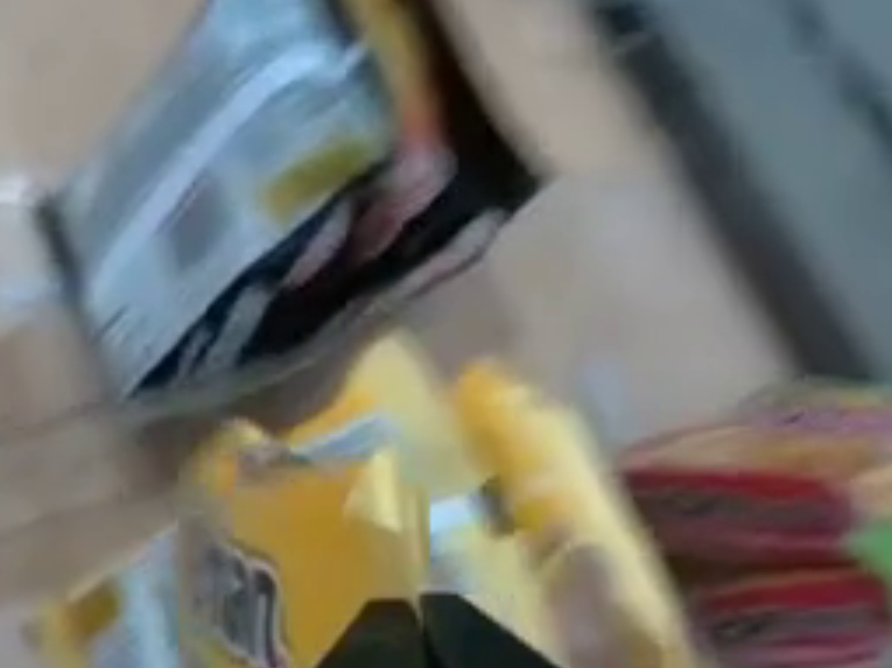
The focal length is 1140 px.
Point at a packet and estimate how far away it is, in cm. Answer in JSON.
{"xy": [201, 218], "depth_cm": 34.9}
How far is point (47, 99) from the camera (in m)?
0.463
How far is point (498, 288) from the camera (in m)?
0.459
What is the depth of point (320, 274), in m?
0.339
